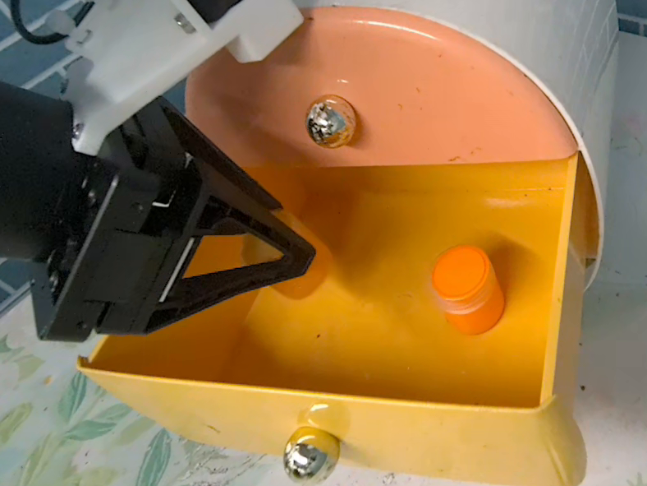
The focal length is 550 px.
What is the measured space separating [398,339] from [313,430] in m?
0.082

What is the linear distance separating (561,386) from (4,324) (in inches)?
24.45

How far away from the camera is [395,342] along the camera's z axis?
320 millimetres

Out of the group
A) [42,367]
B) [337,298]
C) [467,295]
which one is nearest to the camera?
[467,295]

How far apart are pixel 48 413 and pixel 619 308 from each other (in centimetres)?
48.8

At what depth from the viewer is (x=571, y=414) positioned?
0.208 meters

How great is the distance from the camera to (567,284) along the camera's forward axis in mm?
216

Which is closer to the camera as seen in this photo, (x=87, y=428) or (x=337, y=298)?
(x=337, y=298)

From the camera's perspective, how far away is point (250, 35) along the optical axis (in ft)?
0.744

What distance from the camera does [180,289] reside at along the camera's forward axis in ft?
0.822

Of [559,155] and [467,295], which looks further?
[467,295]

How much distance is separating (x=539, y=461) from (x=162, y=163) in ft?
0.585

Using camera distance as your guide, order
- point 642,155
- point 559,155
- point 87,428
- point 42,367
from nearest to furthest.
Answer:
point 559,155, point 642,155, point 87,428, point 42,367

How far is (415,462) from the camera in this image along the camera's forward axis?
0.255 meters

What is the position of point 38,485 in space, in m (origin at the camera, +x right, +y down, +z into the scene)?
(-0.205, 0.172, 0.531)

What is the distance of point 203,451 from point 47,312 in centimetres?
27.1

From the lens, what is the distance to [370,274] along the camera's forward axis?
1.156 ft

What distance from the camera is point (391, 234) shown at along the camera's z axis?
36.0cm

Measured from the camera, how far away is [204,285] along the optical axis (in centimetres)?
25.7

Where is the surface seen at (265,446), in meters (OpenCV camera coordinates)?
(-0.023, 0.094, 0.307)

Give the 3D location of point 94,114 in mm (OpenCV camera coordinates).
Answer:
(-71, -41, 213)

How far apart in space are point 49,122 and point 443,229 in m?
0.207

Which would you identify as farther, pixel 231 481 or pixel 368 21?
pixel 231 481
